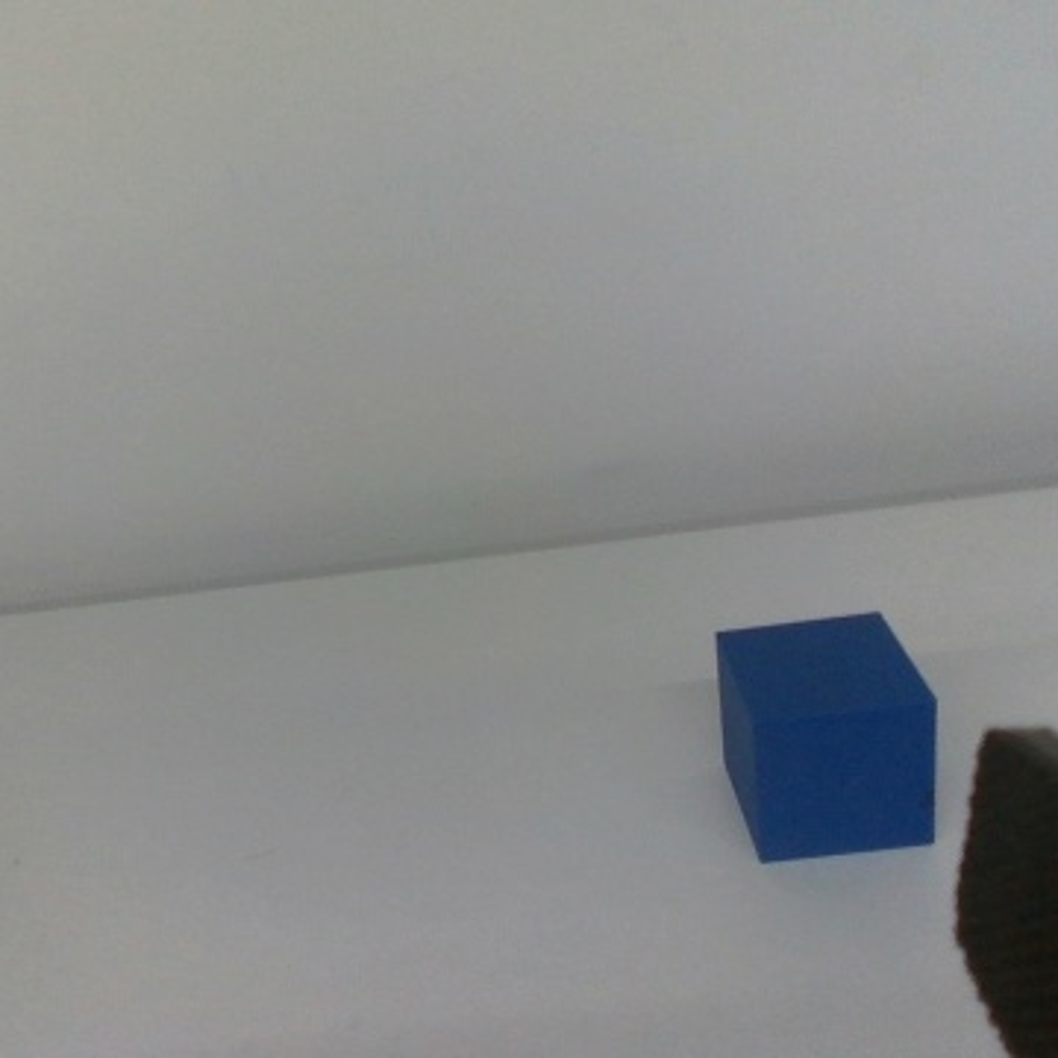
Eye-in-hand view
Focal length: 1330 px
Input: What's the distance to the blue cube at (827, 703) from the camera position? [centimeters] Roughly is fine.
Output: 37 cm
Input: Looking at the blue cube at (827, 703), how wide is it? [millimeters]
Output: 63 mm
